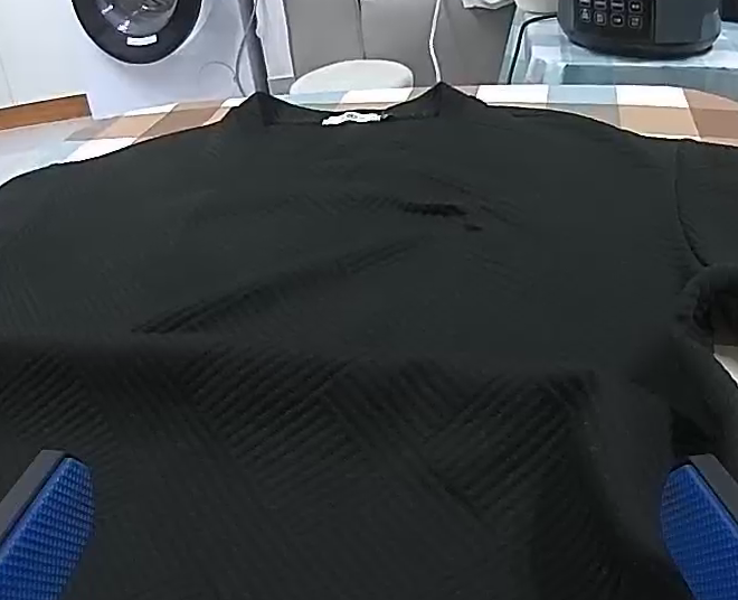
(1) Tell me the distance between the point at x=587, y=37 and the point at x=160, y=16. Report lengths in millimetres.
Solution: 1573 mm
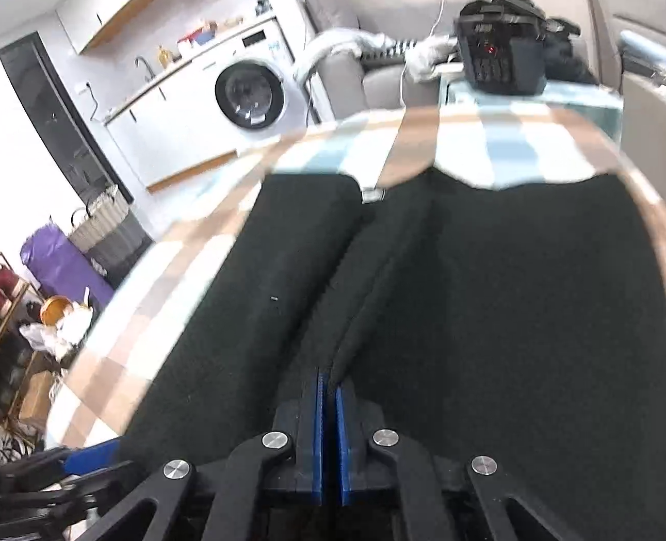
(2) Tell me the distance between the point at x=204, y=158 and the point at x=263, y=387. Report lengths in millimetres.
Solution: 2703 mm
